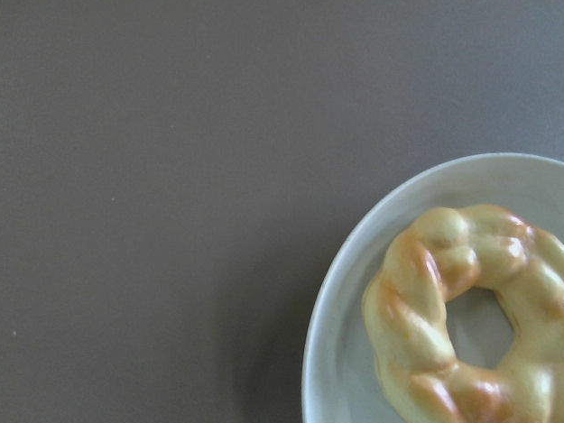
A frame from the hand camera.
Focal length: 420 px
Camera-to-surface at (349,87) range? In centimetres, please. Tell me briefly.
Somewhere near 21.5 centimeters.
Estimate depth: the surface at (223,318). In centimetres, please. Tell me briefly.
18.0 centimeters or so.
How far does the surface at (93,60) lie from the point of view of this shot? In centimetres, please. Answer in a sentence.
Its depth is about 19.7 centimeters.
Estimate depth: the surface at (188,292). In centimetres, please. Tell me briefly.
Maybe 18.0 centimeters.
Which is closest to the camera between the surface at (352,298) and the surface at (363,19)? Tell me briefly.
the surface at (352,298)
